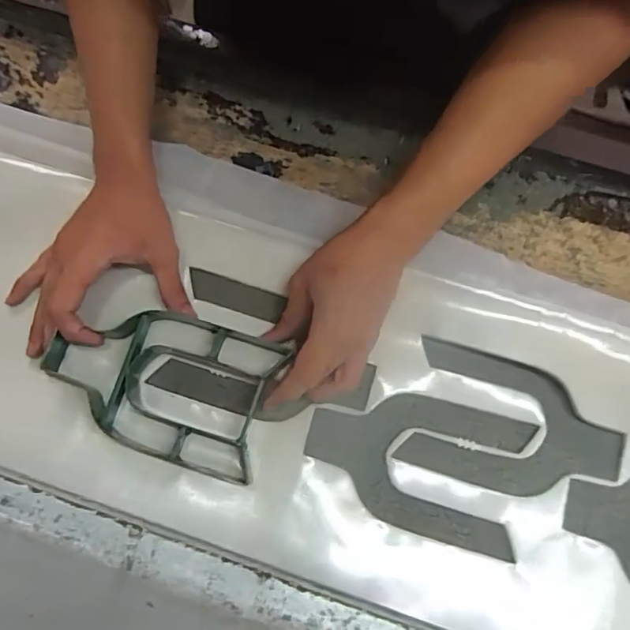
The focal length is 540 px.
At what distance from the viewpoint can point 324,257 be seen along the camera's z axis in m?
0.40

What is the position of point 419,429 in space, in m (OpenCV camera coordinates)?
(0.083, 0.091, 0.432)

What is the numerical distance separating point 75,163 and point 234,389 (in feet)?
0.83

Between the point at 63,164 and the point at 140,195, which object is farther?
the point at 63,164

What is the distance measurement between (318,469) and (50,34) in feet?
1.59

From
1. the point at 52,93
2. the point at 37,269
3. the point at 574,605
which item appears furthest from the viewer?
the point at 52,93

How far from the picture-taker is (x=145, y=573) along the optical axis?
31.8 cm

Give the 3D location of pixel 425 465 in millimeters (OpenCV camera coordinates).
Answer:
(86, 116, 421)

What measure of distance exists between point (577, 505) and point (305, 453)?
8.30 inches

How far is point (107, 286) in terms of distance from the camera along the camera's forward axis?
456 millimetres

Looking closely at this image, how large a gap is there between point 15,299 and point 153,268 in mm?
121

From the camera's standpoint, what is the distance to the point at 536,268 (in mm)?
479

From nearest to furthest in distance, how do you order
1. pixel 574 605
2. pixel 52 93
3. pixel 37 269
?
1. pixel 574 605
2. pixel 37 269
3. pixel 52 93

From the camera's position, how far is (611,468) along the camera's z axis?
1.390 ft

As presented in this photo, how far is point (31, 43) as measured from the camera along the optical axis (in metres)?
0.53

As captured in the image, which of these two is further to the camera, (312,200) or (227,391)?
(312,200)

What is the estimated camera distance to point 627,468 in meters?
0.42

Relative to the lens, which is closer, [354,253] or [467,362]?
[354,253]

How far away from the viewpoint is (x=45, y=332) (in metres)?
0.43

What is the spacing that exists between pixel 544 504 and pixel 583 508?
2.9 centimetres

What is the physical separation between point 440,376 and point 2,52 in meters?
0.52

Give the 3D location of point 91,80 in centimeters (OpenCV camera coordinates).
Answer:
(-17.5, -18.3, 42.6)

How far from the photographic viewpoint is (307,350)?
38.9 centimetres
